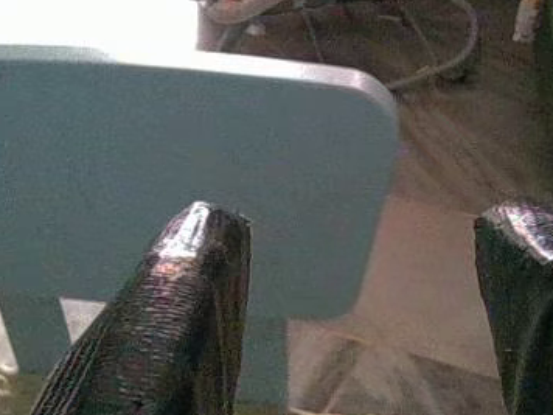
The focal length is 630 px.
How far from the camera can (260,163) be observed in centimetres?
38.0

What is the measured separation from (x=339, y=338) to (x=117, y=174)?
2.060 ft

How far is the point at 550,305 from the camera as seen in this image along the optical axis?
71 mm

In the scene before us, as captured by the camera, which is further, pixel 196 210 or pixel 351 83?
pixel 351 83

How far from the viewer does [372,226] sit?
0.394 metres

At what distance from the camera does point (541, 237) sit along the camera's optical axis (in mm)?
80

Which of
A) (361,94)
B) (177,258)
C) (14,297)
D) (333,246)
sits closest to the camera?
(177,258)

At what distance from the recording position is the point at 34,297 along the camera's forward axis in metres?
0.490

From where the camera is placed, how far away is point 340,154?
0.367m

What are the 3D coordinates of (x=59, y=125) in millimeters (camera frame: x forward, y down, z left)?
(390, -49, 130)

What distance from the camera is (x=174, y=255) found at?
0.254 ft

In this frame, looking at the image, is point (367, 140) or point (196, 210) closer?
point (196, 210)

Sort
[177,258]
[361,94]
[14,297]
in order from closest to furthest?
[177,258]
[361,94]
[14,297]

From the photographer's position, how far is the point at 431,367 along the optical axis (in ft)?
2.999

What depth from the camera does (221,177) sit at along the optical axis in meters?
0.390

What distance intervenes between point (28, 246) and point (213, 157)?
0.527 ft

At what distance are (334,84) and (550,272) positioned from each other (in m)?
0.285

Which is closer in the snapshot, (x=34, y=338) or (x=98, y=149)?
(x=98, y=149)

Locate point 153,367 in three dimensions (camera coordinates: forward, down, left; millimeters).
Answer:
(62, 15, 12)

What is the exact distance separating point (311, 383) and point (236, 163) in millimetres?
604

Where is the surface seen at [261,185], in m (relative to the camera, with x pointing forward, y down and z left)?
(0.389, -0.013, 0.008)

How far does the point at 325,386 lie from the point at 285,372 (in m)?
0.438
